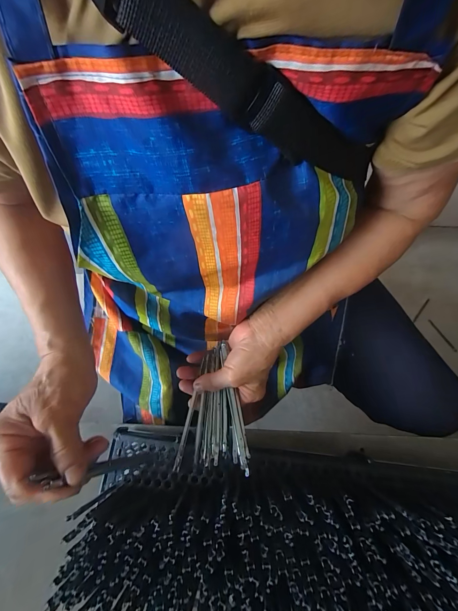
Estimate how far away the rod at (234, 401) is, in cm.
32.2
